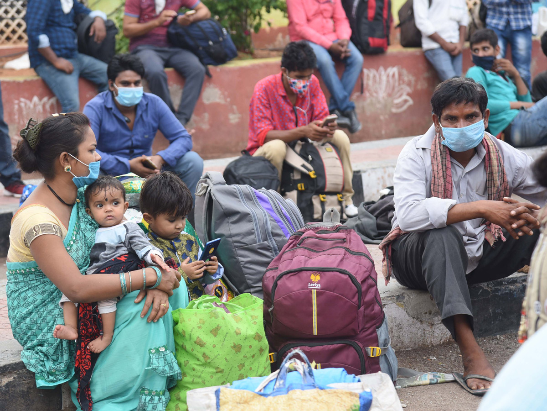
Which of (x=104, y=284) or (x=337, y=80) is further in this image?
(x=337, y=80)

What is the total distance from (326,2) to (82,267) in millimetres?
8739

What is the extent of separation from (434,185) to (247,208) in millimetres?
992

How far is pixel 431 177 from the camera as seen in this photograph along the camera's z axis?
20.6 ft

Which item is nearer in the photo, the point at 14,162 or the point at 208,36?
the point at 14,162

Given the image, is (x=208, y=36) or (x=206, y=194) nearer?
(x=206, y=194)

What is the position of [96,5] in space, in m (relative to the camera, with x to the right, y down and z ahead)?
(-2.34, -2.65, 16.23)

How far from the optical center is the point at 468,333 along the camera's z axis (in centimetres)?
577

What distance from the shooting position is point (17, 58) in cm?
1419

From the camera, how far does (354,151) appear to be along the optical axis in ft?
44.0

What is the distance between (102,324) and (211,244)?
0.97 metres

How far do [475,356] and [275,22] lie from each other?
1122 centimetres

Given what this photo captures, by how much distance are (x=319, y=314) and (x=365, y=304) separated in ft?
0.79

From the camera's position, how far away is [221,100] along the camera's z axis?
13.1 meters

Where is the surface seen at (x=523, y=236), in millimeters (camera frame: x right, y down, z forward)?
(1313, 162, 6430)

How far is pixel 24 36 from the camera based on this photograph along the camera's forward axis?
48.6ft

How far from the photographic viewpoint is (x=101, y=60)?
12062mm

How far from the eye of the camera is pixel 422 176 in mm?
6234

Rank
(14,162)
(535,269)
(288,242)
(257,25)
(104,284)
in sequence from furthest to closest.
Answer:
(257,25) → (14,162) → (288,242) → (104,284) → (535,269)

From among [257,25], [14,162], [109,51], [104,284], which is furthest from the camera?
[257,25]

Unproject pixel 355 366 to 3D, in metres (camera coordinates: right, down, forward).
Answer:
(0.36, 0.71, 5.39)

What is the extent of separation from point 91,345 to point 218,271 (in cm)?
135

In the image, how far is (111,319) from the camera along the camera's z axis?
199 inches
